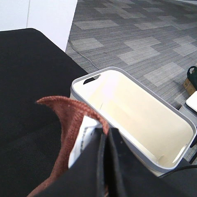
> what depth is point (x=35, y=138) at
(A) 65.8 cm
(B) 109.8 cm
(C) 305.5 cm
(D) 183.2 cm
A
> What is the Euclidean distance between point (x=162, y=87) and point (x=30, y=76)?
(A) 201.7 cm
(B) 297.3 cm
A
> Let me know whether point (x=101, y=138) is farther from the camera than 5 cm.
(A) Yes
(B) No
A
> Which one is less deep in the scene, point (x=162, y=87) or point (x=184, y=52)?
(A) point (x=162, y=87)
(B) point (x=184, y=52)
A
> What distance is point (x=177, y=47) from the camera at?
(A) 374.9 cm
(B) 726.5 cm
A
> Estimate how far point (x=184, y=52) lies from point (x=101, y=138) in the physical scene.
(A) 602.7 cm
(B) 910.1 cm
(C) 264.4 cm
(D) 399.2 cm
D
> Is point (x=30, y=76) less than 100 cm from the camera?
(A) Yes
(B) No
A
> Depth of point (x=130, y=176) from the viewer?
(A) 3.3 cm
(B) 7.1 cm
B
